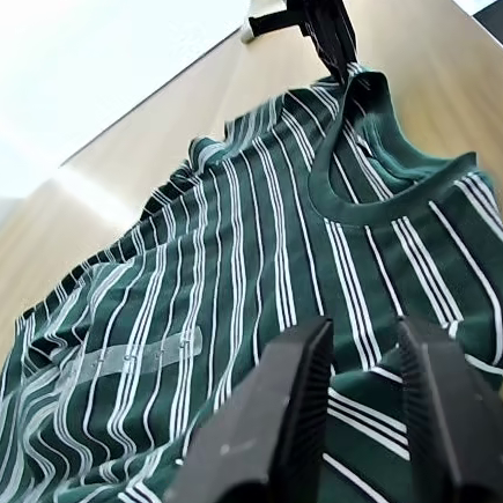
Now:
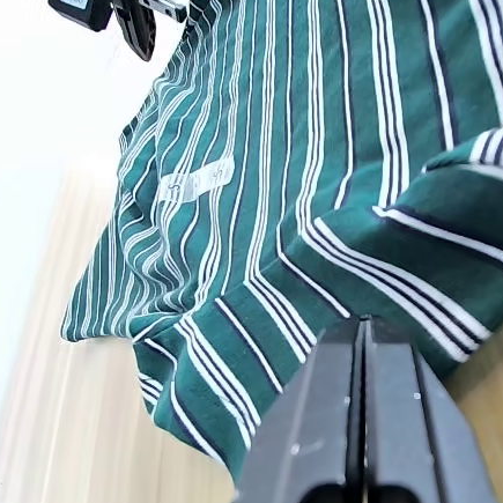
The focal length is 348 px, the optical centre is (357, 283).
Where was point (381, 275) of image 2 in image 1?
moved
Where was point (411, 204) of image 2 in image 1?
moved
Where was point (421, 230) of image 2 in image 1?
moved
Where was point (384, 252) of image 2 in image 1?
moved
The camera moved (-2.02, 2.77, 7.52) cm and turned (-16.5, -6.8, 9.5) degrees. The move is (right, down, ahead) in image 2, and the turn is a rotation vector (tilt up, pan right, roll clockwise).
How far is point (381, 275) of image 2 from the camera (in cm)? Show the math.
In image 1: it moved, so can't triangulate
Estimated depth ≈ 9.8 cm
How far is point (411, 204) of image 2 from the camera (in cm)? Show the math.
In image 1: it moved, so can't triangulate
Estimated depth ≈ 8.8 cm
